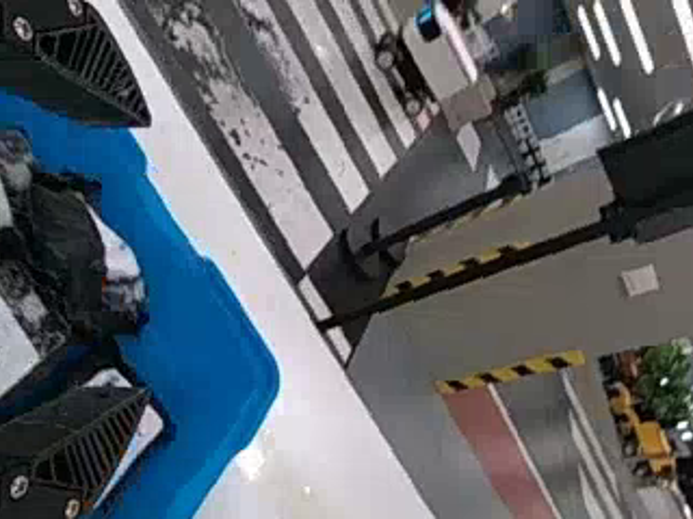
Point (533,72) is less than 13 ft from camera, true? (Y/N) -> N.
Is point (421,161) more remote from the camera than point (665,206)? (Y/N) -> Y.
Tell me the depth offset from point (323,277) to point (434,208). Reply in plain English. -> The camera's distance to point (434,208) is greater than its distance to point (323,277) by 6.5 ft.
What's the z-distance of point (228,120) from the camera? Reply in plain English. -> The z-distance from the camera to point (228,120) is 6.4 ft.
